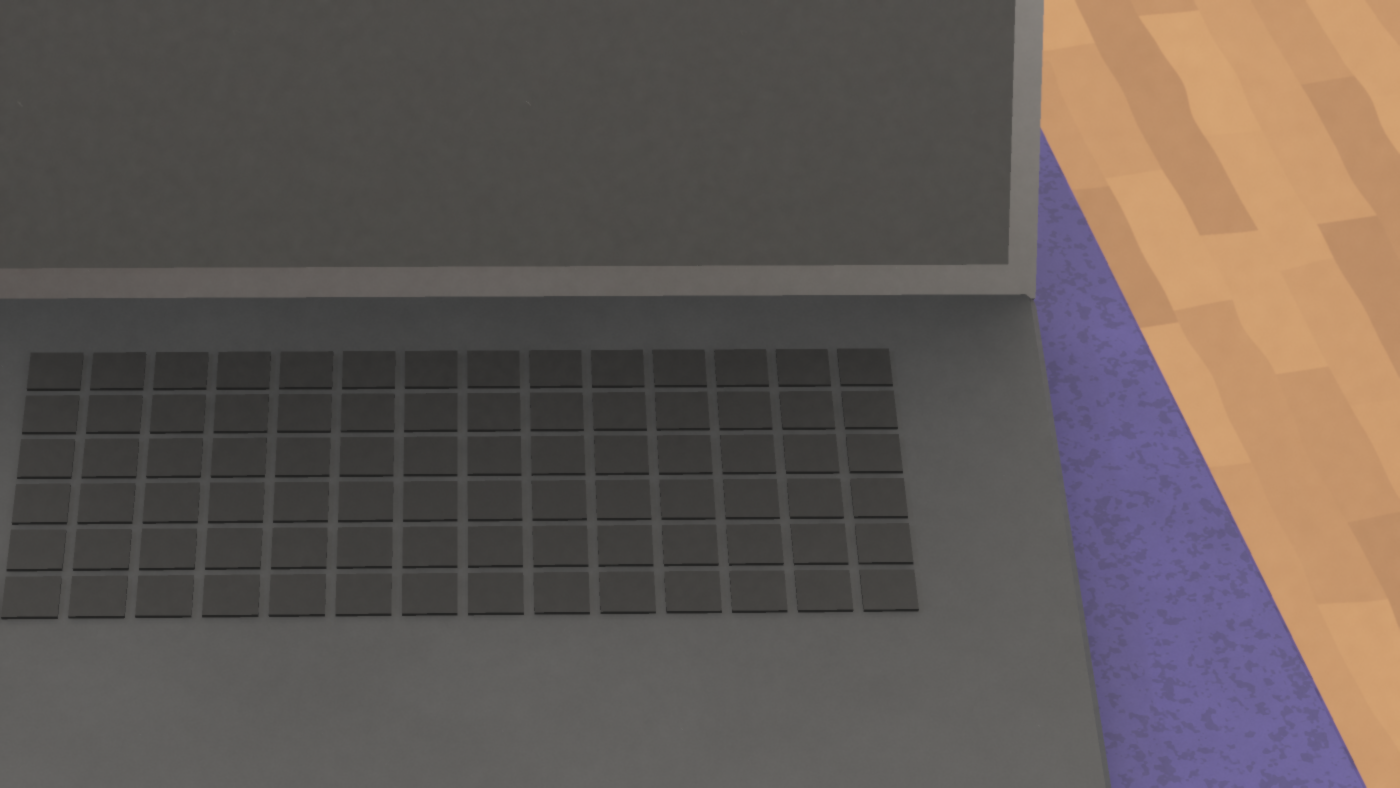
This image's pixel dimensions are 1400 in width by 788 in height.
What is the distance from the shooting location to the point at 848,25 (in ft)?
4.082

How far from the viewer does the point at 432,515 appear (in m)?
1.187

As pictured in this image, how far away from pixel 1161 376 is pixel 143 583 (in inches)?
12.83

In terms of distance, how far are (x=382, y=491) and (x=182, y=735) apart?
10.9 cm

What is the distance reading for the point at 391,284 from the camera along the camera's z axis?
125.6cm

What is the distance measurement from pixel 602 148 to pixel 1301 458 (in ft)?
4.374

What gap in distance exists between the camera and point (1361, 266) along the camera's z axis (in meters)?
2.648

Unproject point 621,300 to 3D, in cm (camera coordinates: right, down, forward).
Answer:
(-2.4, -2.9, 126.0)

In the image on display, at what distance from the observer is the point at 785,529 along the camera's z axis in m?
1.189

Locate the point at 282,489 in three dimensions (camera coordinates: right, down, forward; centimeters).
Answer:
(-12.3, 2.8, 119.3)

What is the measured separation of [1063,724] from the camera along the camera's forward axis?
1.136 meters

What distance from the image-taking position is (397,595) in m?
1.164

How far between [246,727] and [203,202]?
0.196 metres

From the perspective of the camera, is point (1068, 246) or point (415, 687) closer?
point (415, 687)

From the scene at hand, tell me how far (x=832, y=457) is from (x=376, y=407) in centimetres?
13.9

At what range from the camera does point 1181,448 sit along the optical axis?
123.7cm

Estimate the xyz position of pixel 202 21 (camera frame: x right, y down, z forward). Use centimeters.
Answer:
(-15.2, -11.4, 123.3)

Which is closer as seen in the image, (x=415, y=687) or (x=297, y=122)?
(x=415, y=687)

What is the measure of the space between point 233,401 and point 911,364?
0.681ft

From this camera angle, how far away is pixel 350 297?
1.257 m
